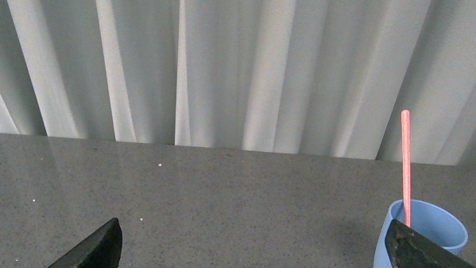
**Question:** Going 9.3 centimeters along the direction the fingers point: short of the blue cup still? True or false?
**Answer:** True

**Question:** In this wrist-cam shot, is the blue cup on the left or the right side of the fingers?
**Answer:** right

